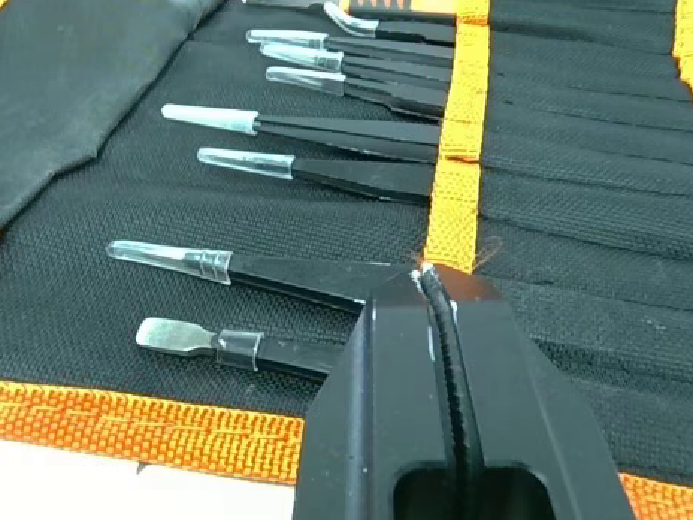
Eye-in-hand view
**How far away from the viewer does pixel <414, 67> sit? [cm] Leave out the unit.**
16.3

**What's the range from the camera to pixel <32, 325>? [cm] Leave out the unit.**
11.2

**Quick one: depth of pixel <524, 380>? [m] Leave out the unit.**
0.066

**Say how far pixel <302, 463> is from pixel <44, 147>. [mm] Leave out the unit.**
118

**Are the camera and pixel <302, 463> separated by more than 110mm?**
no

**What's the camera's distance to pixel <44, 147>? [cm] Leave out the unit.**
14.4

